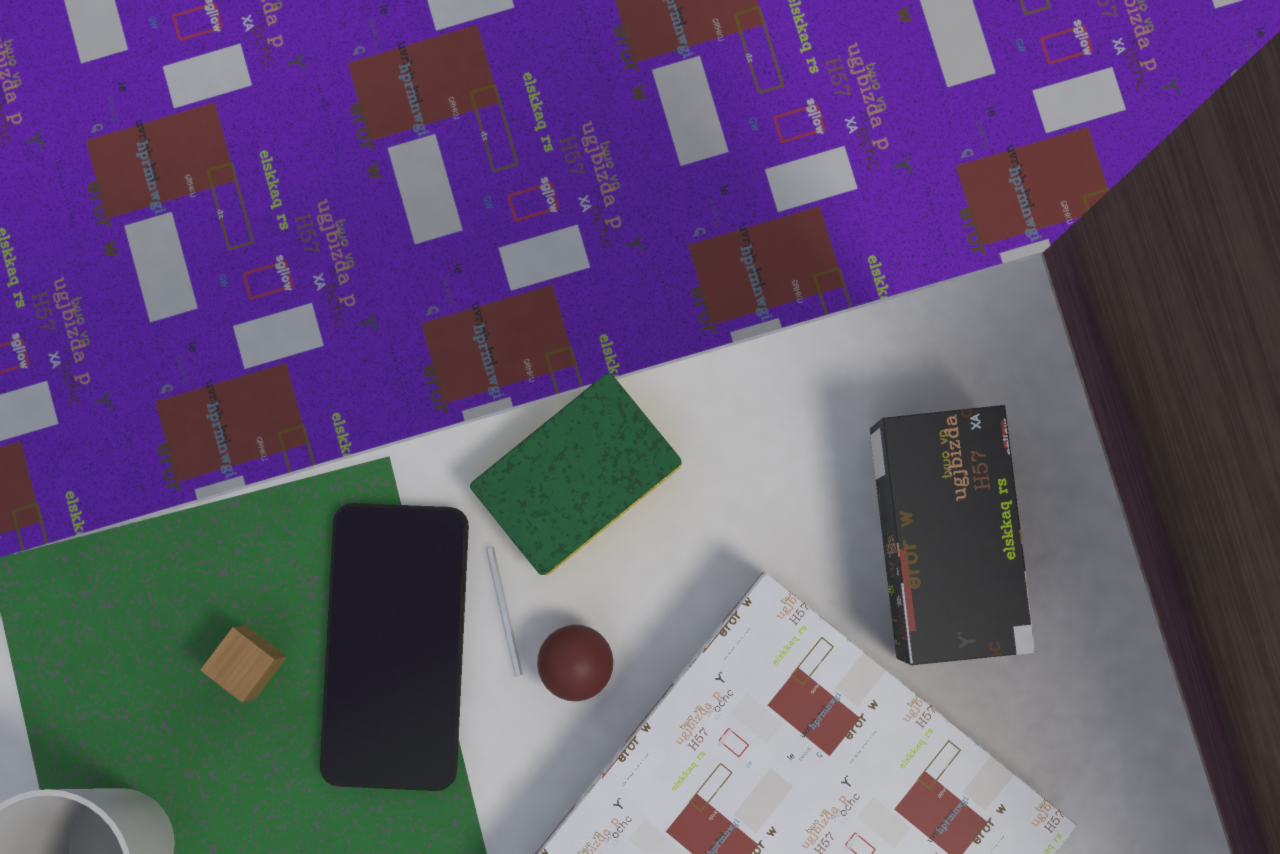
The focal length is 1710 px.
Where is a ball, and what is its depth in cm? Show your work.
Position in the image: (575, 662)
Endpoints: (548, 636), (601, 689)
Size in pixels = √((601 - 548)² + (689 - 636)²) = 75 px
Actual size ≈ 4.1 cm
Depth = focal length × actual size / size in pixels = 1710 × 4.1 / 75 = 93.5 cm
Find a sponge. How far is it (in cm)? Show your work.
Position in the image: (576, 474)
Endpoints: (505, 532), (647, 417)
Size in pixels = √((647 - 505)² + (532 - 417)²) = 183 px
Actual size ≈ 10.3 cm
Depth = focal length × actual size / size in pixels = 1710 × 10.3 / 183 = 96.2 cm
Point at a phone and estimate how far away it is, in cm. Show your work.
Position in the image: (394, 647)
Endpoints: (387, 788), (401, 505)
Size in pixels = √((401 - 387)² + (788 - 505)²) = 283 px
Actual size ≈ 16.1 cm
Depth = focal length × actual size / size in pixels = 1710 × 16.1 / 283 = 97.3 cm
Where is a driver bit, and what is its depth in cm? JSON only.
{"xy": [504, 612], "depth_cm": 98.2}
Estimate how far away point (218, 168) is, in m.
1.755
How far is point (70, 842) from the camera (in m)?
0.979
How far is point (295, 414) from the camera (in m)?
1.731
